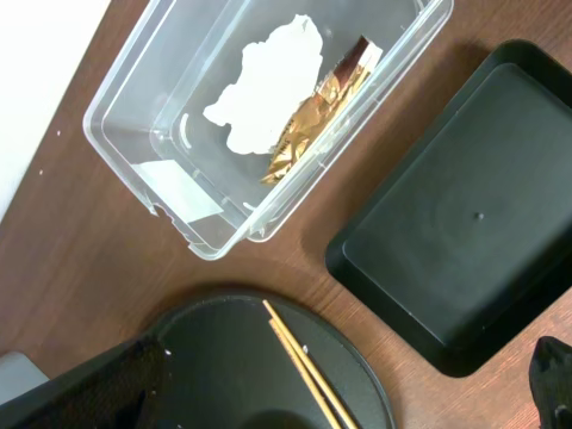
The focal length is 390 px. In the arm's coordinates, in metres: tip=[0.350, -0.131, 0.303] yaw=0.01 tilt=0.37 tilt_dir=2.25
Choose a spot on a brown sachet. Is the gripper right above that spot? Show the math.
Brown sachet: at (325, 103)
Going straight down, the gripper lands at: (419, 206)
Offset right in the picture ~ -0.089 m
Offset up in the picture ~ 0.101 m
Picture right, in the arm's axes = (cos(yaw), sin(yaw)) = (cos(0.01), sin(0.01)) = (1.000, 0.010)
Picture up, in the arm's axes = (-sin(yaw), cos(yaw)) = (-0.010, 1.000)
Move = offset right * picture right + offset up * picture up = -0.089 * (1.000, 0.010) + 0.101 * (-0.010, 1.000) = (-0.090, 0.100) m
New position = tip + move = (0.350, -0.131) + (-0.090, 0.100) = (0.260, -0.031) m
Distance to move = sqrt((-0.090)**2 + 0.100**2) = 0.135 m
Lined up (within 0.02 m)? 0.135 >= 0.02, so no
